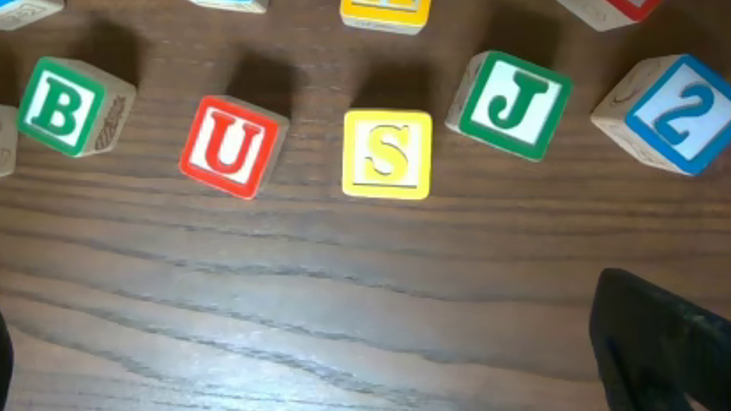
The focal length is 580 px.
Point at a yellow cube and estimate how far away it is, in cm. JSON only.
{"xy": [387, 136], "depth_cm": 19.8}
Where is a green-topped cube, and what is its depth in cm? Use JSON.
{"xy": [505, 113], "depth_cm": 19.1}
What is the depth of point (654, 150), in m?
0.186
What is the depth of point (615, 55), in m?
0.214
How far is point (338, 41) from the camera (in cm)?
22.8
